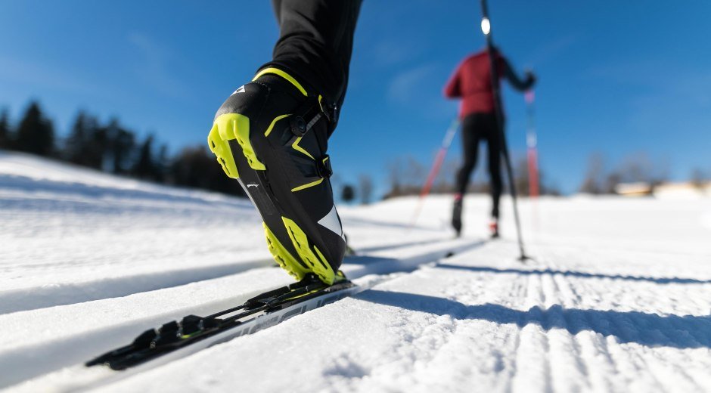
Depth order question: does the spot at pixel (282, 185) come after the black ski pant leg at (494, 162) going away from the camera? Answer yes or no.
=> no
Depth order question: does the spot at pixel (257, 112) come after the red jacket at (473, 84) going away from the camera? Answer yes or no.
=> no
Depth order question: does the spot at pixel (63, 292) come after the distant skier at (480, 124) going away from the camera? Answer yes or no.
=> no
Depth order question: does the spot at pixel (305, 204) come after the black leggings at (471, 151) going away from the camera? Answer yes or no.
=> no
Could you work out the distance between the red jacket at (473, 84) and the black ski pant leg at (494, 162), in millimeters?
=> 629 millimeters
